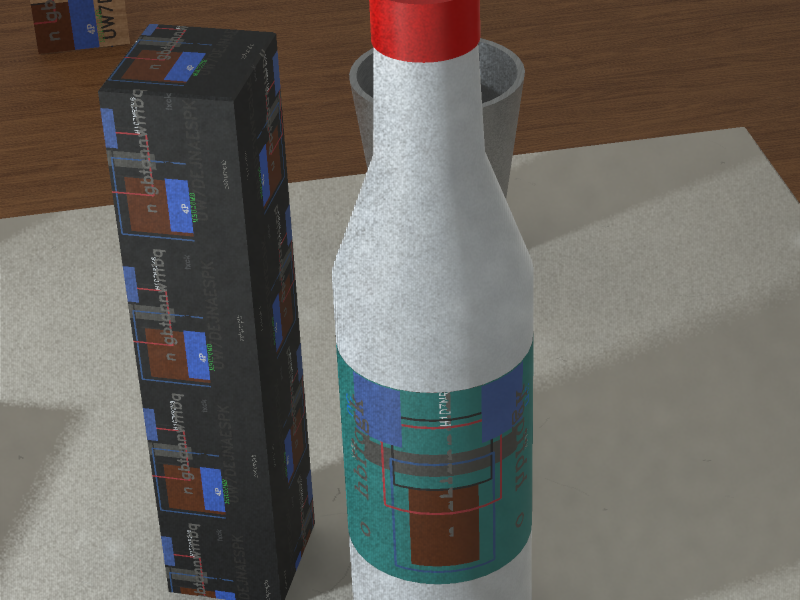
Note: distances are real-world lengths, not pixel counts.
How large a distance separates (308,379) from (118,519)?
0.105m

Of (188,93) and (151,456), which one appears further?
(151,456)

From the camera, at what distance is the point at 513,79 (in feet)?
2.551

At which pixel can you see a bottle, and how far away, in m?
[434, 330], 0.524 m

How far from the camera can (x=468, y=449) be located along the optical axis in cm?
55.0

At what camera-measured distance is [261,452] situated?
59.1 centimetres

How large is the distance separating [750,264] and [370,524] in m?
0.285

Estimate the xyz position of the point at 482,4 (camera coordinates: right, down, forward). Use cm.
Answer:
(11.1, -39.9, 249.4)

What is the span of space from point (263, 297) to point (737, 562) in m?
0.197

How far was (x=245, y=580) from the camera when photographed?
0.625m

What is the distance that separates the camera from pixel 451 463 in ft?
1.809

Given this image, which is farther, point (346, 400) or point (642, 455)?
point (642, 455)

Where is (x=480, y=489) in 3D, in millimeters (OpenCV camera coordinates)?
(24, 58, 560)

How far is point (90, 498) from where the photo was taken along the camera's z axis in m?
0.681

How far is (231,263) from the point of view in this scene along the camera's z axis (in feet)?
1.811

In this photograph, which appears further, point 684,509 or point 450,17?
point 684,509

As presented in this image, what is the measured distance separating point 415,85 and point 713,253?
1.101 ft

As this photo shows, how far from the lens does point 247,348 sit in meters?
0.569
